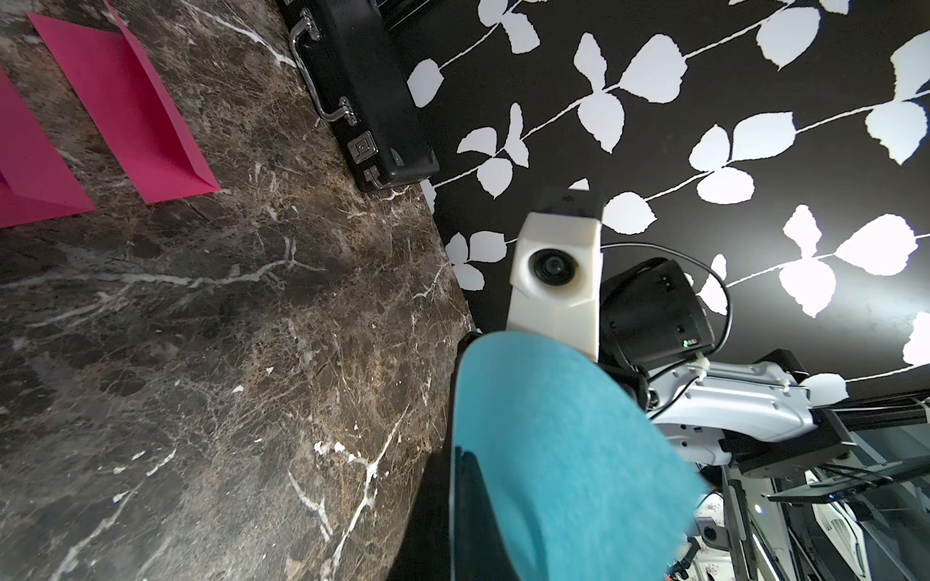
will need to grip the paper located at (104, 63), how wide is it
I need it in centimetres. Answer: Approx. 5.6 centimeters.
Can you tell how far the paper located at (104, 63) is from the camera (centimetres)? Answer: Approx. 22.8 centimeters.
